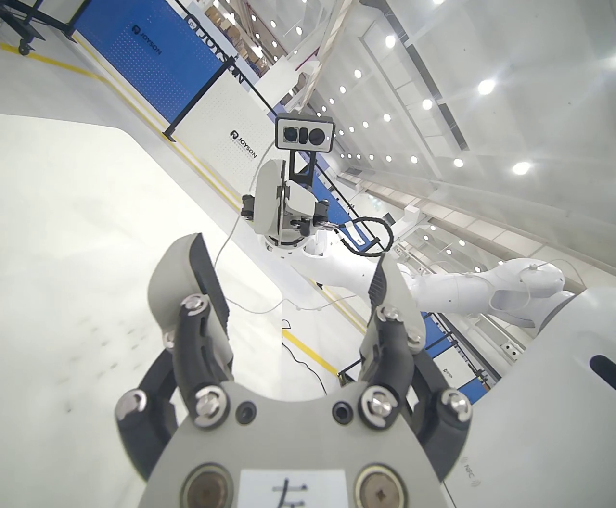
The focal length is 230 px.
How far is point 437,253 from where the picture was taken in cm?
686.7

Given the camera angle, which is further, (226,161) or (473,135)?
(473,135)

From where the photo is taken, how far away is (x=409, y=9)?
4.170m

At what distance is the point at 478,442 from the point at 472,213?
847.5 cm

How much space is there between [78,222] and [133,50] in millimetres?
2990

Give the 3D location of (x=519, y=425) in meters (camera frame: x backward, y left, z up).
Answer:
(-0.294, -0.313, -0.246)

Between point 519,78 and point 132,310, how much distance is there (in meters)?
6.264

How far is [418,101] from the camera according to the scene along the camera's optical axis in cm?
581.1

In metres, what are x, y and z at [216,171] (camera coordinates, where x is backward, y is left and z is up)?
(-2.786, 1.028, 1.013)

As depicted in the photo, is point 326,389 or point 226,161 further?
point 226,161

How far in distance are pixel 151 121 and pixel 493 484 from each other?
343.9cm

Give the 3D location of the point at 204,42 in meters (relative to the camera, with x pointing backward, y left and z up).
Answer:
(-2.131, 0.953, 2.080)

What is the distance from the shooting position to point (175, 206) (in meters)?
0.511

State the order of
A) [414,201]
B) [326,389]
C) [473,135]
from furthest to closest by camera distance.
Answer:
[414,201] → [473,135] → [326,389]

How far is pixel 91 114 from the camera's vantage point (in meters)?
1.602

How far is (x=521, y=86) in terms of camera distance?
3766mm

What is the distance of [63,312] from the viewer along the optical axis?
20.8cm

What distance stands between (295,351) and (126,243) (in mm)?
1679

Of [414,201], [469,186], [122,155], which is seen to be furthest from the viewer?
[414,201]

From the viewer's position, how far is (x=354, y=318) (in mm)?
4077

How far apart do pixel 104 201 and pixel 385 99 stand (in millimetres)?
8133

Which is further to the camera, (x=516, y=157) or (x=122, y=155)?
(x=516, y=157)

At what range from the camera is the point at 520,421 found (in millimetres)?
296
